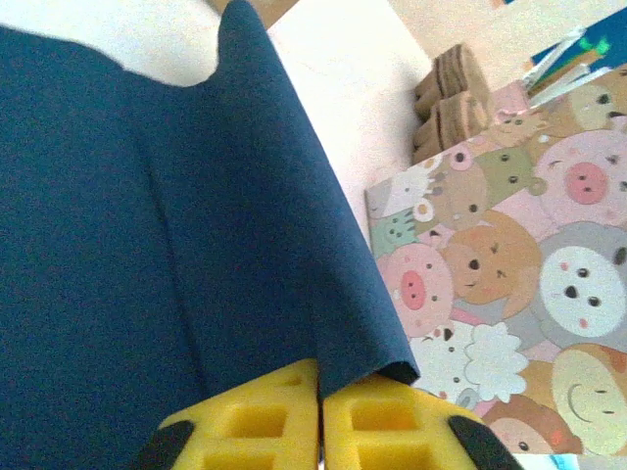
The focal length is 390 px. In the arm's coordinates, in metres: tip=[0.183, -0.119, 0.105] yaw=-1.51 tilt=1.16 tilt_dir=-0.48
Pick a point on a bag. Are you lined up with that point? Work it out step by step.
Bag: pixel (509, 284)
Going straight down, the gripper lands at: (141, 395)
Error right in the picture ≈ 0.176 m
Error up in the picture ≈ 0.067 m
Picture right, in the arm's axes = (cos(yaw), sin(yaw)) = (cos(-1.51), sin(-1.51)) = (0.061, -0.998)
Picture up, in the arm's axes = (-sin(yaw), cos(yaw)) = (0.998, 0.061)
Move = error right × picture right + error up × picture up = 0.176 × (0.061, -0.998) + 0.067 × (0.998, 0.061) = (0.078, -0.172) m
New position = tip + move = (0.183, -0.119) + (0.078, -0.172) = (0.261, -0.291) m
Distance to move = √(0.078² + (-0.172)²) = 0.189 m
Lined up (within 0.02 m)? 0.189 ≥ 0.02, so no
